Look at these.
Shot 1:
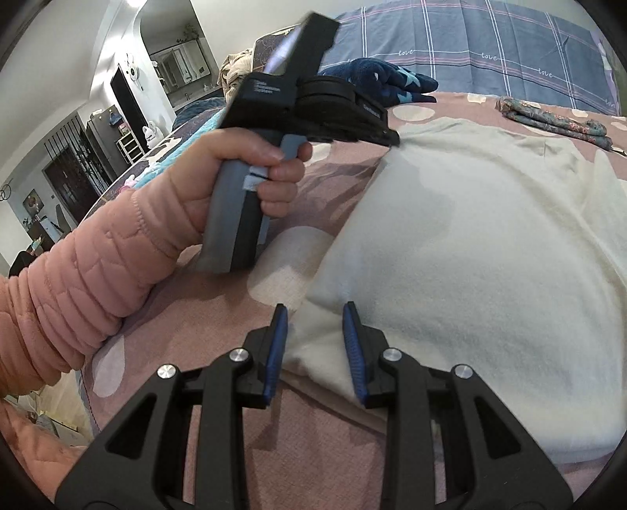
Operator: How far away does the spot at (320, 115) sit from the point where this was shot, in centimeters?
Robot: It's 12.8 cm away.
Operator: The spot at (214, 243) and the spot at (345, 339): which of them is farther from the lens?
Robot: the spot at (214, 243)
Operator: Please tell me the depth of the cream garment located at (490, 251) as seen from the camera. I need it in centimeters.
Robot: Around 9.7 cm.
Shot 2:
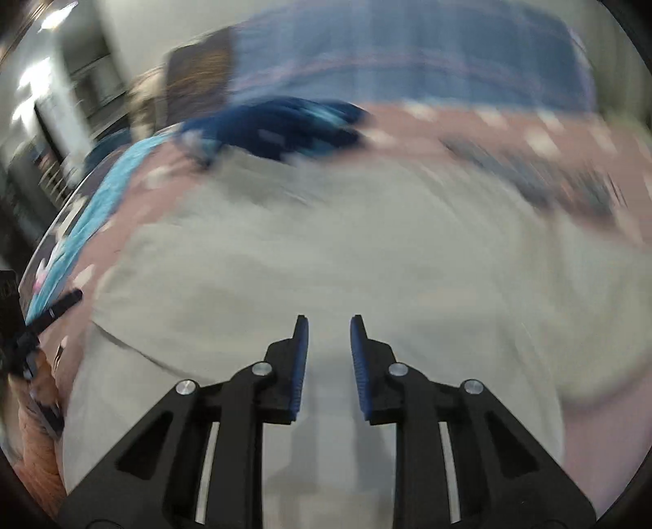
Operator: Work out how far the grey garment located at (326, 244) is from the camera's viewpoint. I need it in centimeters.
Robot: The grey garment located at (326, 244) sits about 21.0 cm away.
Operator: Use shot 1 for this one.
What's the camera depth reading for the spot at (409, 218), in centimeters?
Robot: Its depth is about 13.4 cm.
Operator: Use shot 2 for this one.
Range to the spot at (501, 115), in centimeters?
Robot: Approximately 46.3 cm.
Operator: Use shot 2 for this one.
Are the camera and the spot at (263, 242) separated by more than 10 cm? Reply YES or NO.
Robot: YES
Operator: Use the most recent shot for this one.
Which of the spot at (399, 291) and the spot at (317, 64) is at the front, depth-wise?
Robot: Looks like the spot at (399, 291).
